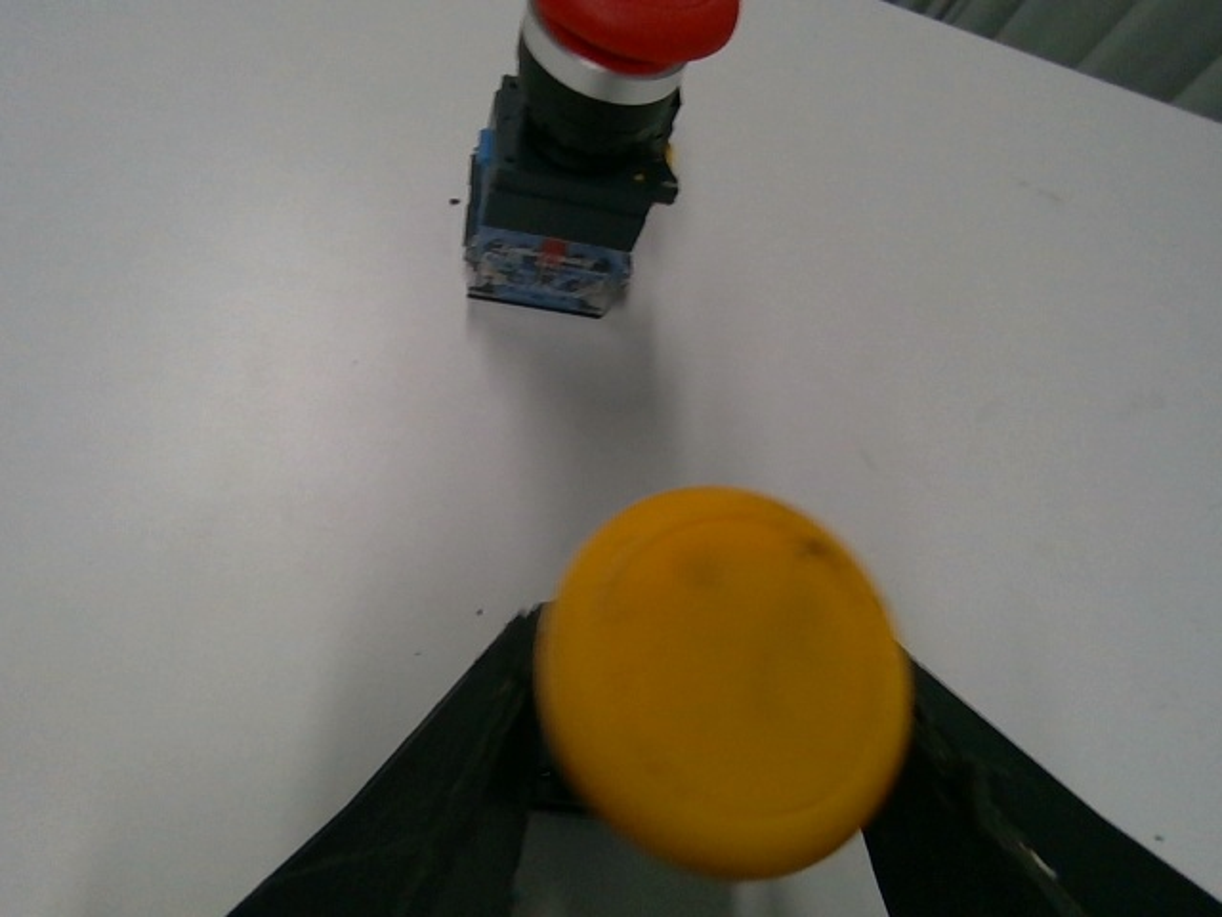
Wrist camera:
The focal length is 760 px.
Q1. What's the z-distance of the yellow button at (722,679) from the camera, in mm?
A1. 71 millimeters

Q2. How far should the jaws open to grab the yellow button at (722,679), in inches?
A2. 1.5 inches

